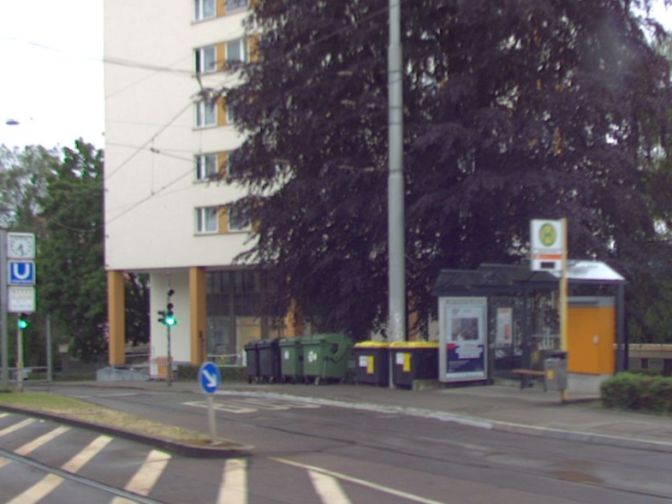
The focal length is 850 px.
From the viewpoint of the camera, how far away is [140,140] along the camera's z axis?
47724mm

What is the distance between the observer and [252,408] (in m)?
15.8

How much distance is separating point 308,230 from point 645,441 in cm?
1652

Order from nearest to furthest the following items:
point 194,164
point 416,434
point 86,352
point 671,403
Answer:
point 416,434
point 671,403
point 194,164
point 86,352

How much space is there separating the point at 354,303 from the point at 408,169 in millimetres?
5025

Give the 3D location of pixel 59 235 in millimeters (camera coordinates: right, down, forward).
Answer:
(-17848, -914, 57616)

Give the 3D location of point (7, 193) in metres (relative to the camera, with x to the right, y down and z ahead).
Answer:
(-24.98, -4.24, 68.57)

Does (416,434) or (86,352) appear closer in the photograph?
(416,434)

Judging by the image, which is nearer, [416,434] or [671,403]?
[416,434]

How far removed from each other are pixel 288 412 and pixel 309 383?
577 centimetres

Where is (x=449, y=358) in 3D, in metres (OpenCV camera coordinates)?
(2.78, 2.50, 20.39)

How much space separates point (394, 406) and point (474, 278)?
21.1 ft

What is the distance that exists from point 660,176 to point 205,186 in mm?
24899

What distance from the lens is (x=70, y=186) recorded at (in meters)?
57.0

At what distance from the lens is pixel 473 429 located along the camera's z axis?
12.1m

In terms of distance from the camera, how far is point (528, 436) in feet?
36.8

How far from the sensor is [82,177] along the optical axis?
5975 cm

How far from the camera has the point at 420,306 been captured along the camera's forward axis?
28601 millimetres

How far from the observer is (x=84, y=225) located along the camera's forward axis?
2604 inches

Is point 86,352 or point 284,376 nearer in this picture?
point 284,376

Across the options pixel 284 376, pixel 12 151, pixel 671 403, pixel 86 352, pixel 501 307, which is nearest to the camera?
pixel 671 403

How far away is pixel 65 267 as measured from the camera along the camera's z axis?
5796cm

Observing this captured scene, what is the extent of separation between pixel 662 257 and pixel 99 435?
60.0ft
